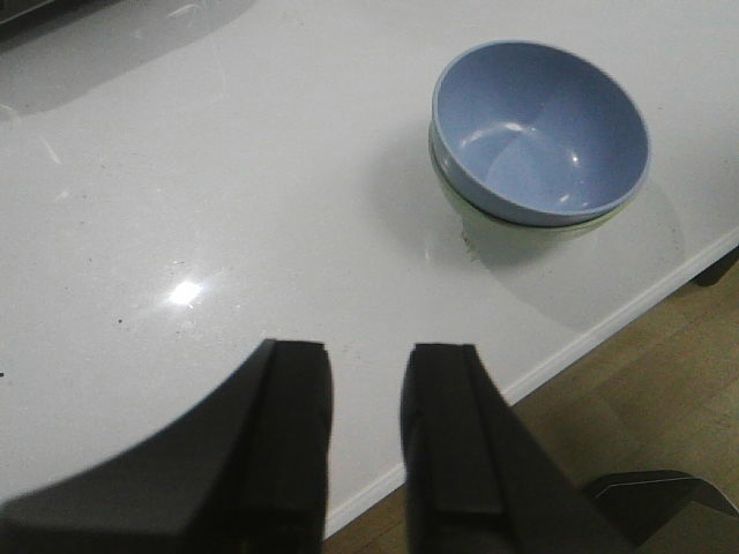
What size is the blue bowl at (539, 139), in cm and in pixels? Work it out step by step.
True size: about 13.1 cm
Edge pixels: (431, 133), (647, 133)
Size in the image = 647 - 431 = 216 px
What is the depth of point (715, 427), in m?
1.005
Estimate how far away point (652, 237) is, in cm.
37.6
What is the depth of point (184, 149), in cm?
43.7
